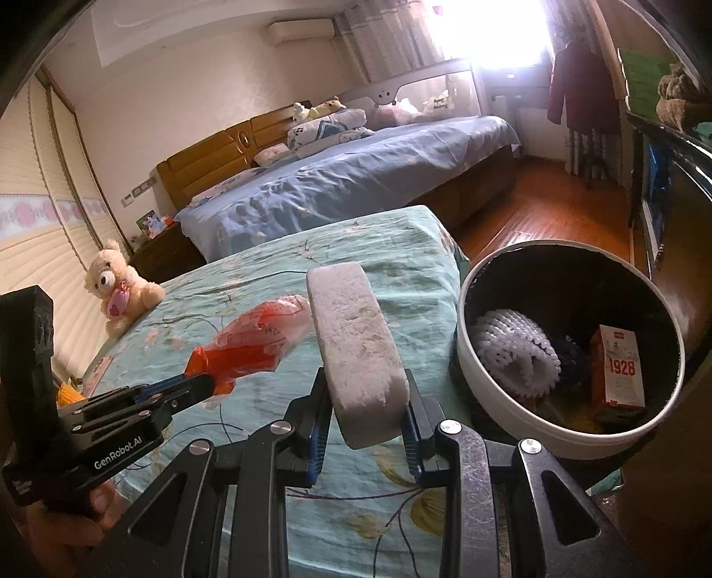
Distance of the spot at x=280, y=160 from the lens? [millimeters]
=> 2140 millimeters
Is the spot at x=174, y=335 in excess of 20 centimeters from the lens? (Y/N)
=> Y
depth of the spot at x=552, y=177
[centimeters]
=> 157.3 centimeters
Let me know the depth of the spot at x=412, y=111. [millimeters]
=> 1896 millimeters
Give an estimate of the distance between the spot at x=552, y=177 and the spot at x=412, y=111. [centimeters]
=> 128.4 centimeters
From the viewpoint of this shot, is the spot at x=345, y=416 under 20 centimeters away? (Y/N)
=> Y
